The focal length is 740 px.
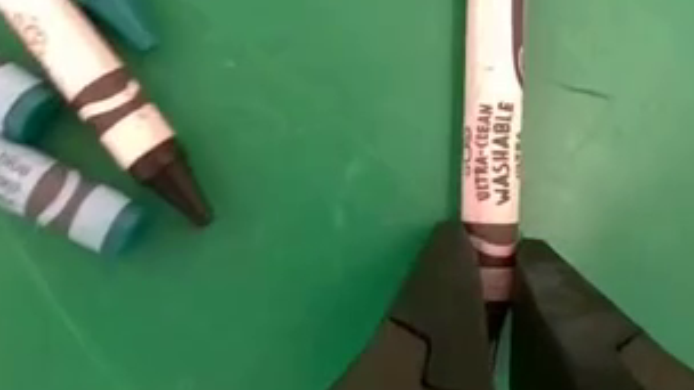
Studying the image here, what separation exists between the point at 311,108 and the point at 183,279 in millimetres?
32

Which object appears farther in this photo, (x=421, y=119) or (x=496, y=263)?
(x=421, y=119)

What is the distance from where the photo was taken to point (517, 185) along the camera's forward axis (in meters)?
0.111

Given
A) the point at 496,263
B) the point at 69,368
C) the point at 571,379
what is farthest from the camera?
the point at 69,368

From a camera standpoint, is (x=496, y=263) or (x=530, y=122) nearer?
(x=496, y=263)

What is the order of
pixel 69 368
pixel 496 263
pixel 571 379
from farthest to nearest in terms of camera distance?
1. pixel 69 368
2. pixel 496 263
3. pixel 571 379

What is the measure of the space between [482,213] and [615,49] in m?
0.036

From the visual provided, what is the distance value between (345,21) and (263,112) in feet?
0.062

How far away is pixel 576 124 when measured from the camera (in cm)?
11.7

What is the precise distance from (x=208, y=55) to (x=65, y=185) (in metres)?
0.027

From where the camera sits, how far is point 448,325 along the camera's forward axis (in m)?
0.076

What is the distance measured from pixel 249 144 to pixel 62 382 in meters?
0.044

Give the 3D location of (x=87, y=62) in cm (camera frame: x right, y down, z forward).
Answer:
(-3.5, -1.8, 10.6)

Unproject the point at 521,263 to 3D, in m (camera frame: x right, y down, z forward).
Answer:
(0.022, 0.009, 0.094)

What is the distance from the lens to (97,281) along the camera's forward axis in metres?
0.115

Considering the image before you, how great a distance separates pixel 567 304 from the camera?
3.15 inches

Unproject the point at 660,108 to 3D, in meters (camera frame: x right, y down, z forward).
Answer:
(0.052, -0.014, 0.117)

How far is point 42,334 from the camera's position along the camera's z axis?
115 millimetres

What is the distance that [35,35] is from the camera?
4.17 inches

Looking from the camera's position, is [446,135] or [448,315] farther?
[446,135]

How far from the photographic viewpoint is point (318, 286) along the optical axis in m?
0.117

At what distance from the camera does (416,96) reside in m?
0.116
